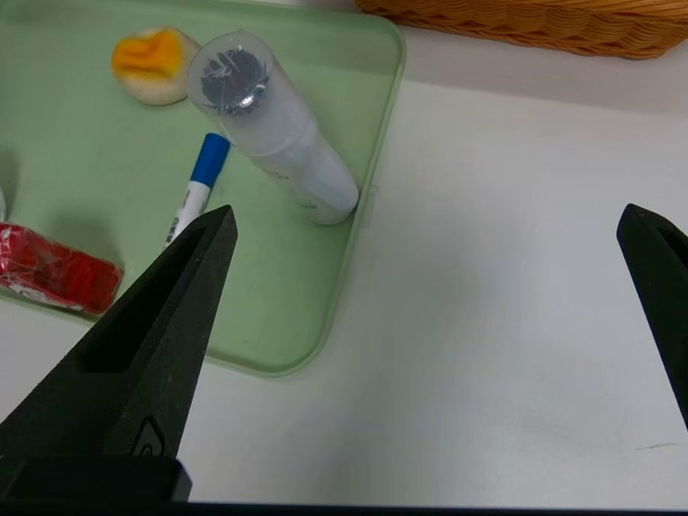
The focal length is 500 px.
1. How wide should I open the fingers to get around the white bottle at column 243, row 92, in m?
A grasp on the white bottle at column 243, row 92 requires a jaw opening of about 0.036 m.
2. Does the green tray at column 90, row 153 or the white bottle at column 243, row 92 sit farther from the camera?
Of the green tray at column 90, row 153 and the white bottle at column 243, row 92, the more remote from the camera is the green tray.
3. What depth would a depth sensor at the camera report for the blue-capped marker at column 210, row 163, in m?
The distance between the lens and the blue-capped marker at column 210, row 163 is 0.353 m.
